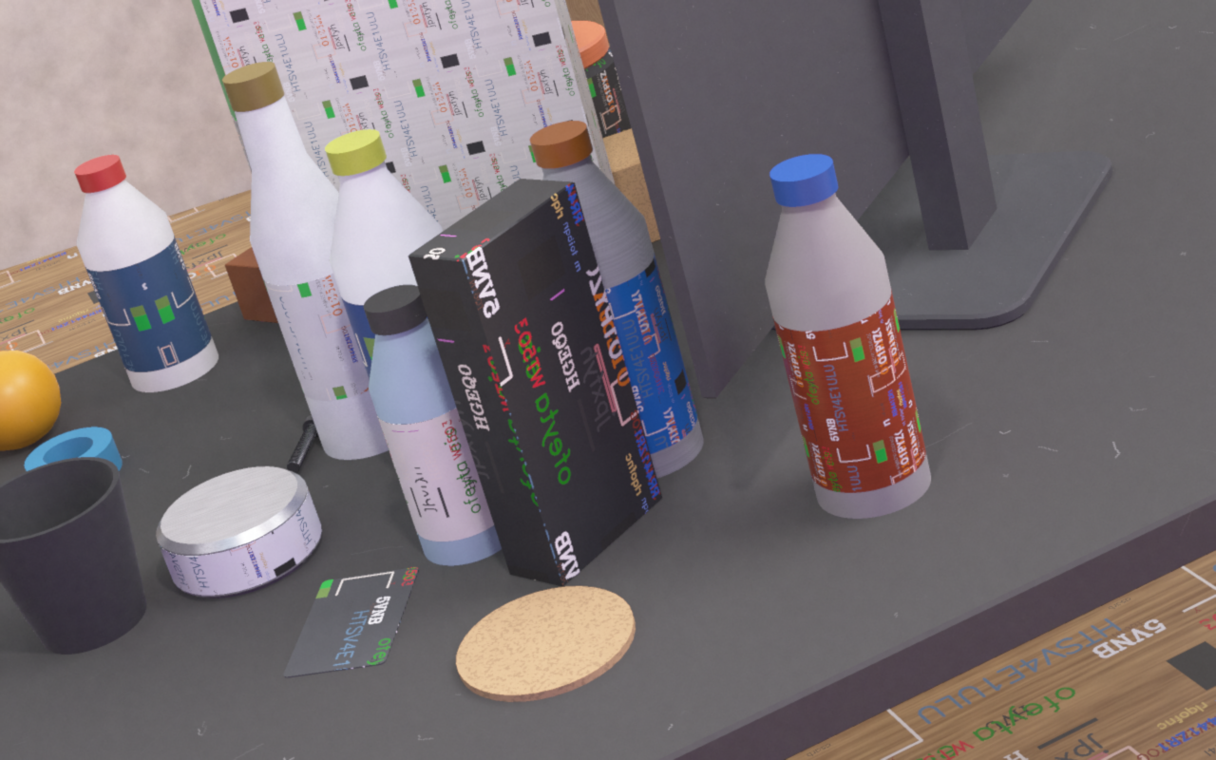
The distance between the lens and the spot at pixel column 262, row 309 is 58 inches.
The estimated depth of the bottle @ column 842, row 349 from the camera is 40 inches.
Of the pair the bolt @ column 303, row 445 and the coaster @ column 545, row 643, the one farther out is the bolt.
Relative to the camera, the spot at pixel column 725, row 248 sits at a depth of 42 inches.
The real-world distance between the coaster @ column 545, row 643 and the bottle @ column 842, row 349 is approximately 8 inches.
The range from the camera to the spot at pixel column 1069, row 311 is 48 inches.
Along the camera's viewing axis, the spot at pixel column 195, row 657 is 44 inches out.
